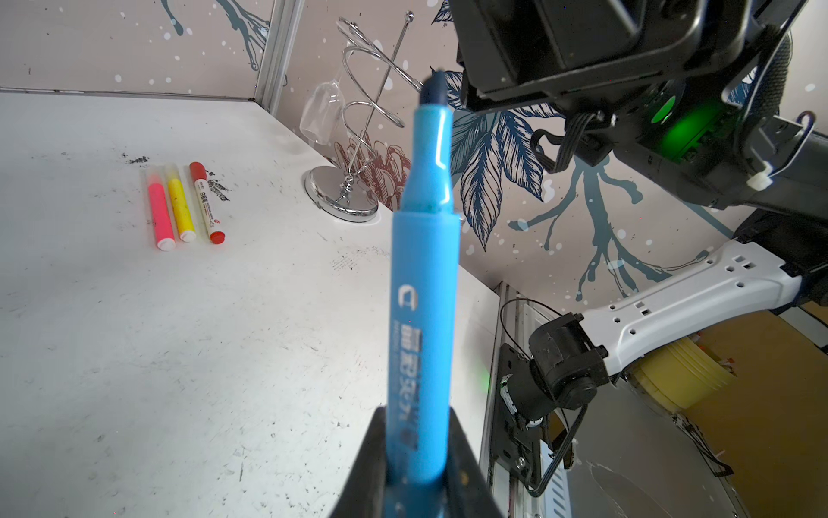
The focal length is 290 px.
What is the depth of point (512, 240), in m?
0.663
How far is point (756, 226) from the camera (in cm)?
31.9
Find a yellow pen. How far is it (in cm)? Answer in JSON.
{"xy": [174, 178], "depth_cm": 38.1}
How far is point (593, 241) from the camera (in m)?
0.607
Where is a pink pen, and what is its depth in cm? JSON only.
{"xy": [165, 238], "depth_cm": 31.5}
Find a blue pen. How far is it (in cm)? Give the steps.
Location: (427, 222)
Edges: (391, 293), (456, 295)
Span in pixels = sqrt((456 - 391)^2 + (295 - 293)^2) = 65 px
Actual span: about 1.3 cm
Depth = focal length * actual span / span in pixels = 290 * 1.3 / 65 = 5.8 cm
